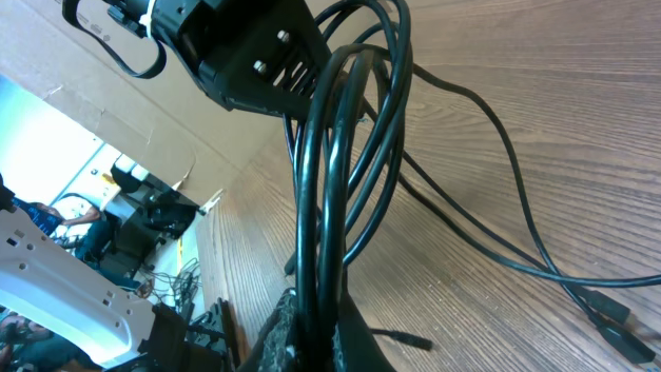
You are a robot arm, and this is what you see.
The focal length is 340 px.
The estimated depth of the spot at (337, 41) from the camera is 94.3 centimetres.
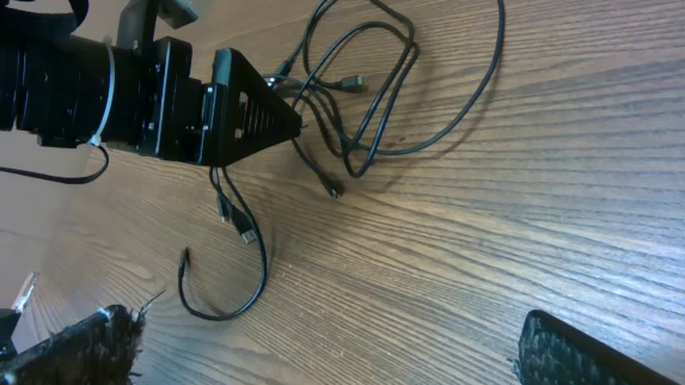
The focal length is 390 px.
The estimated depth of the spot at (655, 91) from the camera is 23.7 centimetres.
